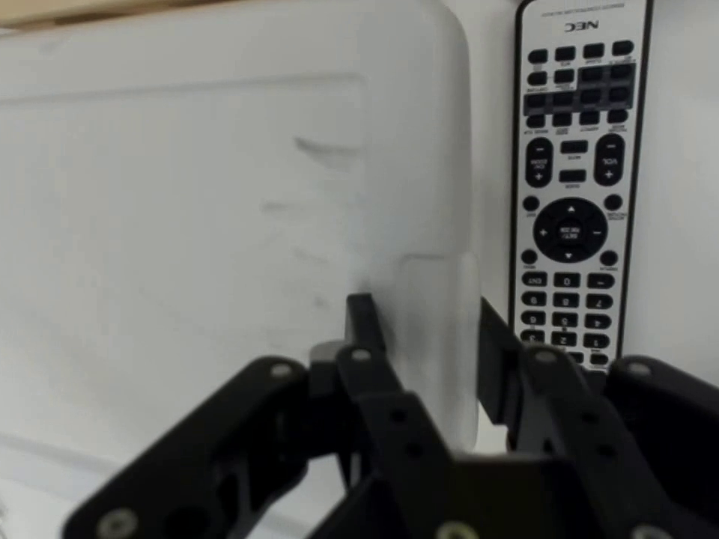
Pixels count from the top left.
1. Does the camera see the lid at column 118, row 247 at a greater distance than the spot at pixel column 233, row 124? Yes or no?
yes
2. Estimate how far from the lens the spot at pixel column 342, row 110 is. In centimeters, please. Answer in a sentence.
The camera is separated from the spot at pixel column 342, row 110 by 16 centimeters.
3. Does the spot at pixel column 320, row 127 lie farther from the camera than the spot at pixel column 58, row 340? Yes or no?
no
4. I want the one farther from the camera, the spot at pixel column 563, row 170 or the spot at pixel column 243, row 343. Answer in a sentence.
When the spot at pixel column 563, row 170 and the spot at pixel column 243, row 343 are compared by camera distance, the farther is the spot at pixel column 563, row 170.
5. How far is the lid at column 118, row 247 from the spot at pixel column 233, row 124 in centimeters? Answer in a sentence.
Between the lid at column 118, row 247 and the spot at pixel column 233, row 124, the distance is 7 centimeters.
